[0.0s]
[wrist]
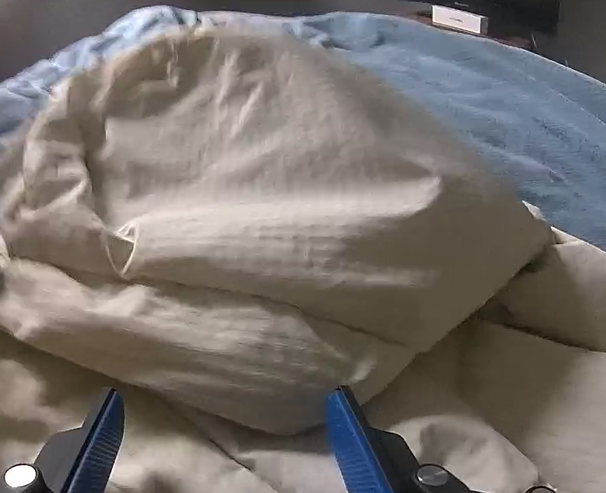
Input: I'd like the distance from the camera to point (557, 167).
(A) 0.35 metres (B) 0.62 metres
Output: (A)
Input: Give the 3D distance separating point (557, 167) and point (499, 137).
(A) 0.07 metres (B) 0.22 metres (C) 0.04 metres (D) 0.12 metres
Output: (A)
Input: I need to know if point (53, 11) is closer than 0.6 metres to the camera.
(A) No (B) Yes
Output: (A)
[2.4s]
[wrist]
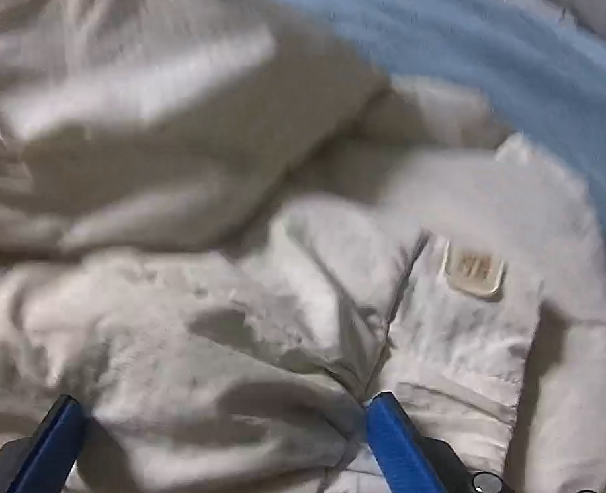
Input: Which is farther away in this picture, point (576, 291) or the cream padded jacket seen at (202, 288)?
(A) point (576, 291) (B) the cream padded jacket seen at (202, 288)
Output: (A)
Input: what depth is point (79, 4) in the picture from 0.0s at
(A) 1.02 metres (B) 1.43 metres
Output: (B)
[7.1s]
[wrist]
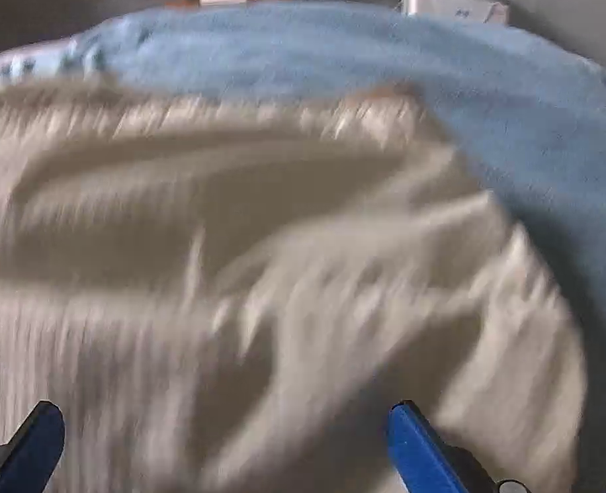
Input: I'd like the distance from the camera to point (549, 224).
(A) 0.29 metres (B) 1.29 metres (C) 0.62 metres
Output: (A)
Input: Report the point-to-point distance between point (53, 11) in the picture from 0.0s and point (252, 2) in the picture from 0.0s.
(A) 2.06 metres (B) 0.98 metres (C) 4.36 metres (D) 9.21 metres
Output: (B)
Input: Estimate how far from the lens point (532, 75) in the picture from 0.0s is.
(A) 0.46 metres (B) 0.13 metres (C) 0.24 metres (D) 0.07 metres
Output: (A)
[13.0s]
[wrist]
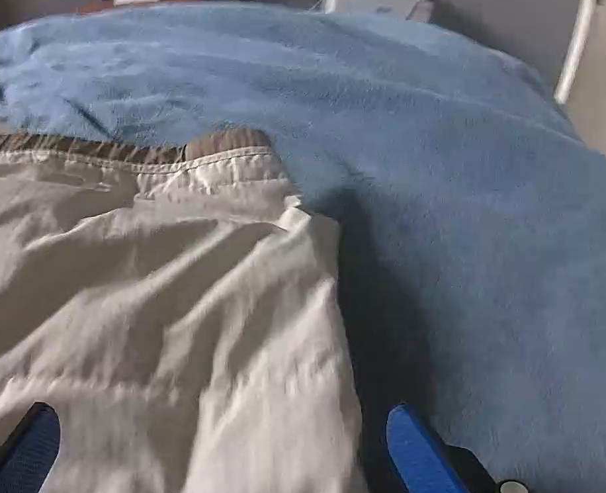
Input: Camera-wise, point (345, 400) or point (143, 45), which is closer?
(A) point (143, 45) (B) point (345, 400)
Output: (B)
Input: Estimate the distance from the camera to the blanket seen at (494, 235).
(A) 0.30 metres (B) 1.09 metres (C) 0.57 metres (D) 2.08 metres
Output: (A)
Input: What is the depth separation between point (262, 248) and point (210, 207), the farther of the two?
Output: 0.04 metres.
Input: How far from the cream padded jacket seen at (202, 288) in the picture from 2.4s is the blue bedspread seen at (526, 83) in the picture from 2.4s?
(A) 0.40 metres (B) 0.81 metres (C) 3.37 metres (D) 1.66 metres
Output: (A)
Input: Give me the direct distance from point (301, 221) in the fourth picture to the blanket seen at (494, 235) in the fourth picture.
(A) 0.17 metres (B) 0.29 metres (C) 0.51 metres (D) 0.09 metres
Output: (A)
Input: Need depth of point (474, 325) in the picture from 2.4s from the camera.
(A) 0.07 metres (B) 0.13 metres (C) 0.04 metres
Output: (B)
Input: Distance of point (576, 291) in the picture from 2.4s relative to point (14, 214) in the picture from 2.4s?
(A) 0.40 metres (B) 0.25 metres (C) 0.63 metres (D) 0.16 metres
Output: (B)
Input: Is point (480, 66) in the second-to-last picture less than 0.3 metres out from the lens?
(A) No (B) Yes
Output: (A)
